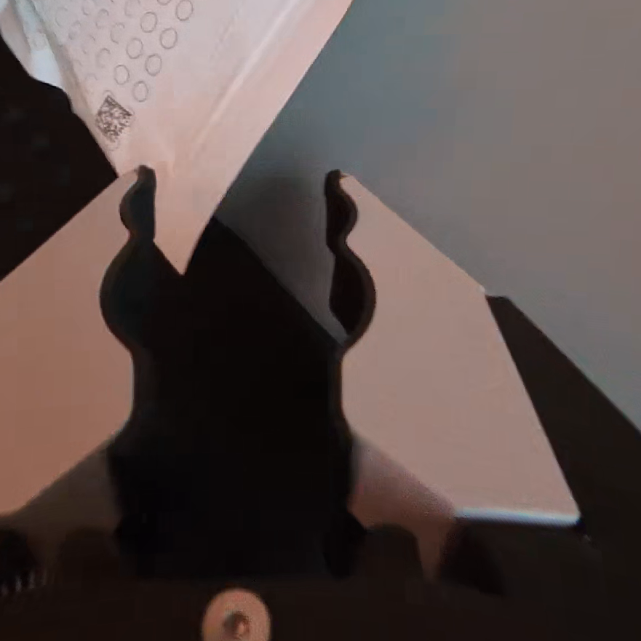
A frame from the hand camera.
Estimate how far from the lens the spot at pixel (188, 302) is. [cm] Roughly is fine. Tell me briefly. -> Looking through the camera, the spot at pixel (188, 302) is about 17 centimetres away.
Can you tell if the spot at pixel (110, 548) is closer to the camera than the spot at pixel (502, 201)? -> yes
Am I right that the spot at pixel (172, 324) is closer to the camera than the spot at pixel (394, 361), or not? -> no
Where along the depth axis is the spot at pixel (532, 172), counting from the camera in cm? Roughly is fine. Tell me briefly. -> The spot at pixel (532, 172) is at a depth of 15 centimetres.
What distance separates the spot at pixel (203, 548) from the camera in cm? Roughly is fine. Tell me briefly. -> The distance between the lens and the spot at pixel (203, 548) is 16 centimetres.
